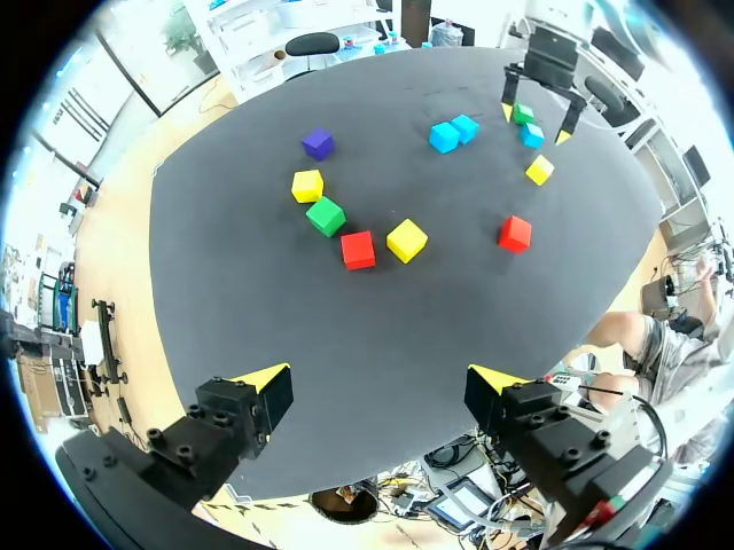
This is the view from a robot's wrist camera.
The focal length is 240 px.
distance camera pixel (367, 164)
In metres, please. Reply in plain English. The camera is separated from pixel (367, 164) by 0.298 m.
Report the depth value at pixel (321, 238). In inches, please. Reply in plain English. Looking through the camera, pixel (321, 238) is about 10.9 in away.
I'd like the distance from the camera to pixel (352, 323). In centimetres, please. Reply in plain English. Pixel (352, 323) is at a depth of 25.4 cm.
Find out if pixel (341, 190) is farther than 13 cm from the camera Yes
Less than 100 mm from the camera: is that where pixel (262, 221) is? No
